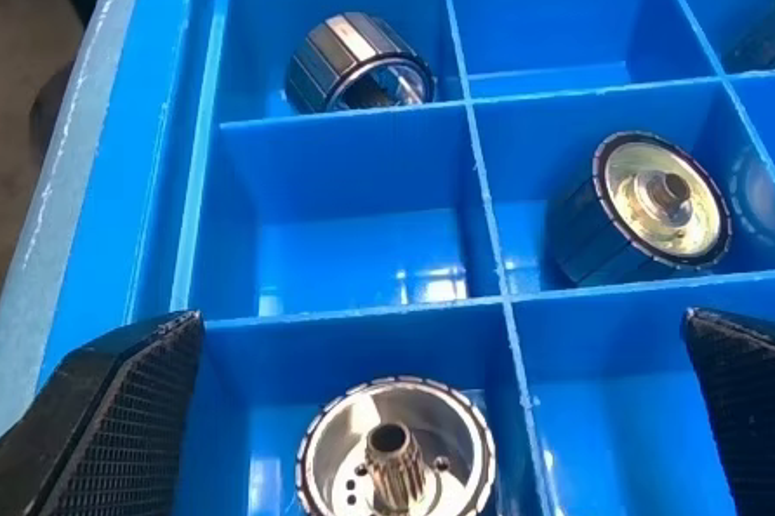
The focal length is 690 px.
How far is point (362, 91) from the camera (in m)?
0.170
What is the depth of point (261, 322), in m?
0.123
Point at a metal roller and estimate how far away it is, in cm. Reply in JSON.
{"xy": [398, 456], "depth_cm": 11.7}
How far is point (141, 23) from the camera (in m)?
0.151
